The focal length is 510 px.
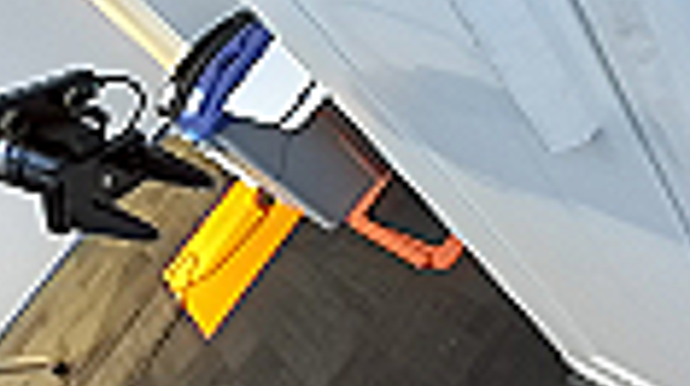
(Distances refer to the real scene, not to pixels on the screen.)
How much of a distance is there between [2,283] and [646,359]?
2.129 m

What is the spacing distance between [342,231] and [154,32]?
1.129 m

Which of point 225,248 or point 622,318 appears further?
point 225,248

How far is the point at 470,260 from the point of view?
142.7cm

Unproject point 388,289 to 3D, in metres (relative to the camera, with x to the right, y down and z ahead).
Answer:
(0.127, 0.284, 1.539)

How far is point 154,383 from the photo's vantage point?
1.914m

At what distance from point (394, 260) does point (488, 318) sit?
0.362 m

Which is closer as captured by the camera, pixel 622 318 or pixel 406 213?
pixel 622 318

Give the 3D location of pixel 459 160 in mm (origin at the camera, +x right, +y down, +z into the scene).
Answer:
(128, -37, 590)

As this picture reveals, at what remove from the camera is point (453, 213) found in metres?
0.766

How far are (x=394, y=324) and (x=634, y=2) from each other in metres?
1.298

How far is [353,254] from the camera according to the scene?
1.704 m

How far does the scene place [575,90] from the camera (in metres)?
0.339

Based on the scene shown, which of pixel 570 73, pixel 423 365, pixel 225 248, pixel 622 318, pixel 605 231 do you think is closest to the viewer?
pixel 570 73

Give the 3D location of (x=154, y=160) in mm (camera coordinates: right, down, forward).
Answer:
(-168, -28, 439)

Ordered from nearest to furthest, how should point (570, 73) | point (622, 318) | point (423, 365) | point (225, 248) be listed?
1. point (570, 73)
2. point (622, 318)
3. point (423, 365)
4. point (225, 248)

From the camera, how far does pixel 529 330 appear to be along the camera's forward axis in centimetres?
123.0

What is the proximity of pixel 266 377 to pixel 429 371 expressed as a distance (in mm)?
563

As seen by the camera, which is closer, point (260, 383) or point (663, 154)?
point (663, 154)

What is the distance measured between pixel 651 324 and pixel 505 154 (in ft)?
1.079

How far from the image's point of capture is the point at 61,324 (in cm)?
269.7

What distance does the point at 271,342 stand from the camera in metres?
1.686

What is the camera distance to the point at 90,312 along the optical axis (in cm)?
254.6
